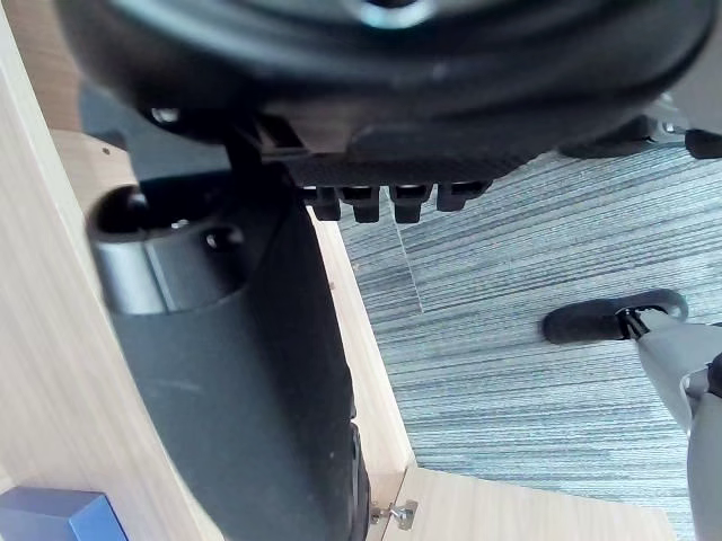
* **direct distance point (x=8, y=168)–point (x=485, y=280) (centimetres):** 60.0
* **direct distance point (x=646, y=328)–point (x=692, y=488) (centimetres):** 24.8
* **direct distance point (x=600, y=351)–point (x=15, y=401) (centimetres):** 76.7
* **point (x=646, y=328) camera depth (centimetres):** 45.9
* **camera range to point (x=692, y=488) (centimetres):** 26.5
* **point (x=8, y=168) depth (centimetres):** 24.4
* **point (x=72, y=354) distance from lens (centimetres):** 26.7
